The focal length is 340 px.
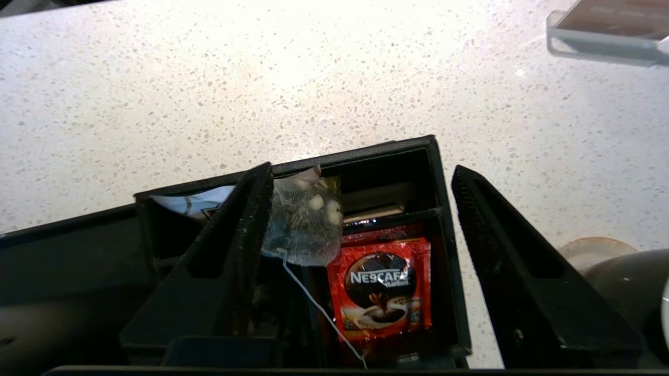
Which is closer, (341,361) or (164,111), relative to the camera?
(341,361)

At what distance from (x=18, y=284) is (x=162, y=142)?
0.145 m

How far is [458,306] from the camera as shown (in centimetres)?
18.6

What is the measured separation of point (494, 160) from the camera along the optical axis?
0.945 feet

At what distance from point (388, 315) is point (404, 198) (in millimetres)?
73

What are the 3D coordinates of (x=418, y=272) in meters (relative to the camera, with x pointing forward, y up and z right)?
(0.202, -0.047, 0.050)

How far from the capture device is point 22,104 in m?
0.278

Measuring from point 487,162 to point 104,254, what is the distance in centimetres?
31.2

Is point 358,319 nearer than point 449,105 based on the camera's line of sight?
Yes

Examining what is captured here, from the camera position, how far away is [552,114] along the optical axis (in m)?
0.298

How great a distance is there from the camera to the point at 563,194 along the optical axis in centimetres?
28.5

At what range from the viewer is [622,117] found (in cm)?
29.9

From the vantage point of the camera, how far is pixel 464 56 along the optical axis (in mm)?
304

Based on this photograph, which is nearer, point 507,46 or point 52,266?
point 52,266

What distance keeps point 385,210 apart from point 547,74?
0.224 metres

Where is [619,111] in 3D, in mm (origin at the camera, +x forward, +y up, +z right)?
(300, 73, 255)

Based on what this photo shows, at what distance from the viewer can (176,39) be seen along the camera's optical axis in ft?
0.959

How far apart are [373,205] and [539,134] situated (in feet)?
0.613

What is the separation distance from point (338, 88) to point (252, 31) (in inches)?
3.62

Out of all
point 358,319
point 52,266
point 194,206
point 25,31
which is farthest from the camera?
point 25,31

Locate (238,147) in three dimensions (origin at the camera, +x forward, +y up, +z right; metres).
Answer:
(0.279, 0.038, -0.079)

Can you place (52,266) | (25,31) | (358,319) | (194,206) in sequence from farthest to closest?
1. (25,31)
2. (52,266)
3. (358,319)
4. (194,206)

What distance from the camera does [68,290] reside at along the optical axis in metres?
0.247
